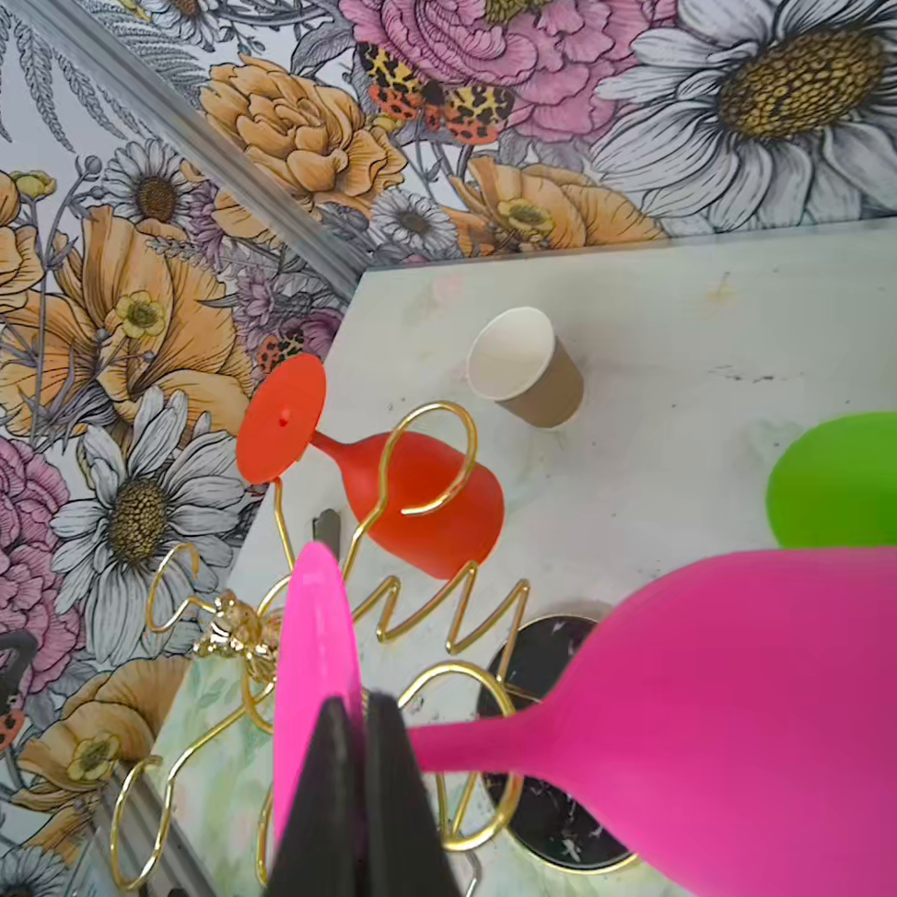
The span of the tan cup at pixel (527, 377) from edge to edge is 103 millimeters.
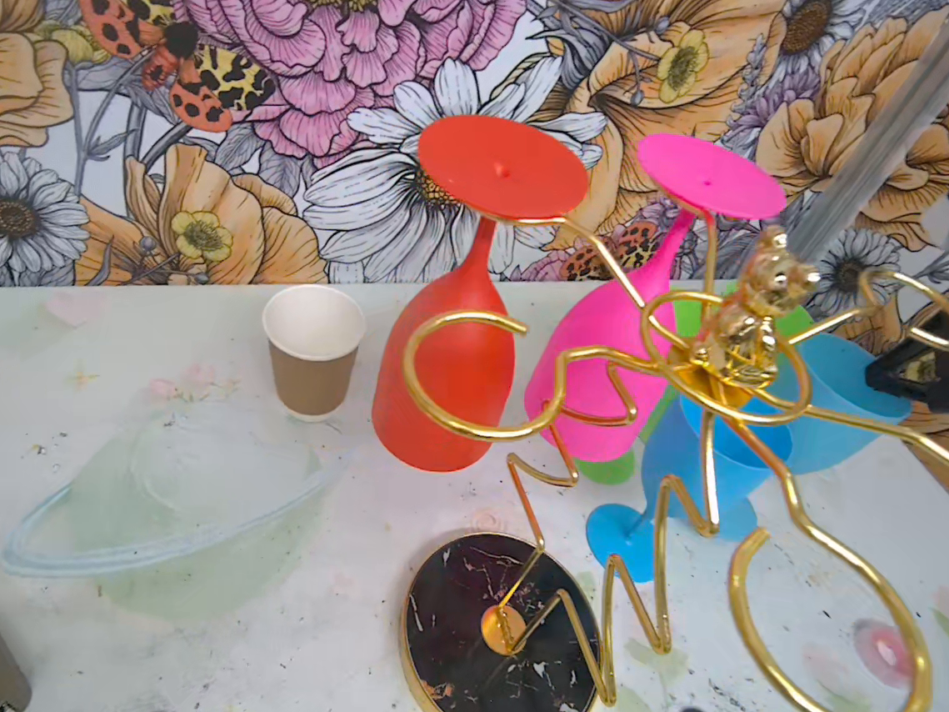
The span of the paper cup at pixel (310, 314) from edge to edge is 76 millimeters.
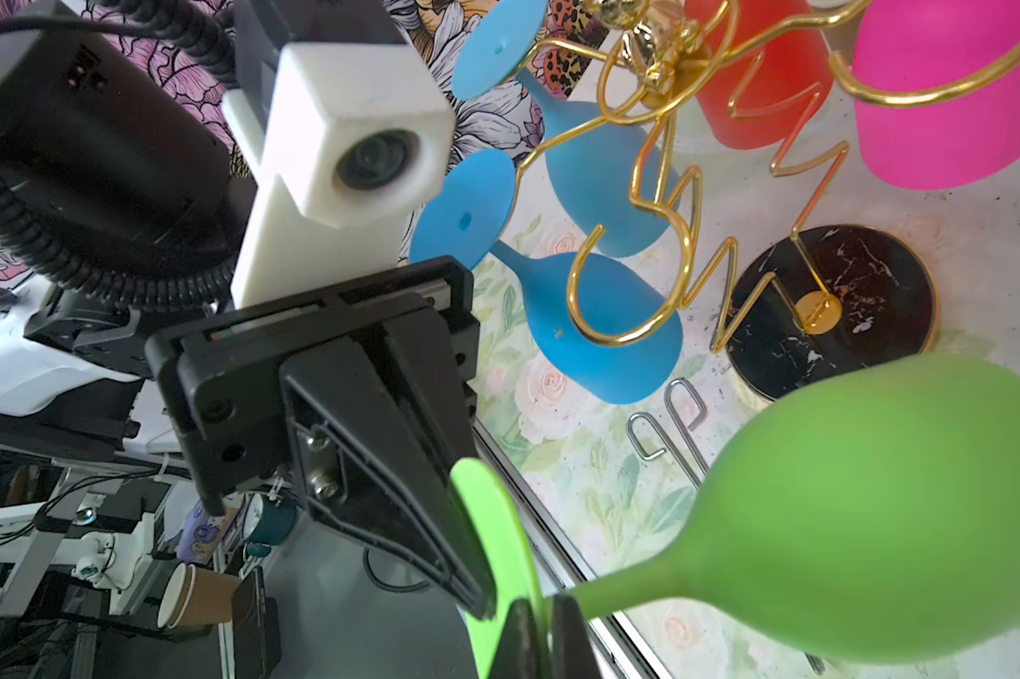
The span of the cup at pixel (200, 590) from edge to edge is 105 millimeters.
